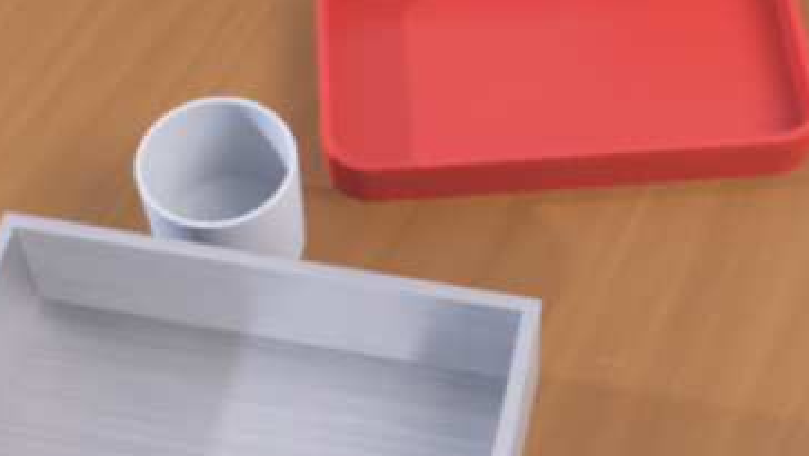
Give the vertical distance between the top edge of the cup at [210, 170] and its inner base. 0.037 m
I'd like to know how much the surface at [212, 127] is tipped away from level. 89 degrees
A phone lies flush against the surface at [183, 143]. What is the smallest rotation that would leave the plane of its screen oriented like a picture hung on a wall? 1 degree
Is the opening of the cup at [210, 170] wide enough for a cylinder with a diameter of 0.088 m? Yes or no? No
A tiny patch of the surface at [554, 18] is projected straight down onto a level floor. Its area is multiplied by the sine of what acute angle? 90 degrees
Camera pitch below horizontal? 56 degrees
